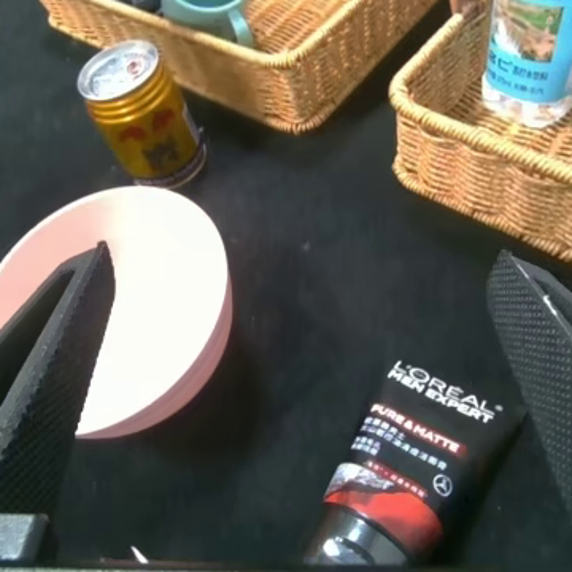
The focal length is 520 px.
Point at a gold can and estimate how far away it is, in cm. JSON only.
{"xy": [129, 89], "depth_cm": 33.7}
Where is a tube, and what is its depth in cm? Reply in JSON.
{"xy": [436, 431], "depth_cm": 25.0}
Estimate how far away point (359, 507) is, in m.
0.222
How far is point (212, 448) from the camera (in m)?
0.294
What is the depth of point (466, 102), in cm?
37.1
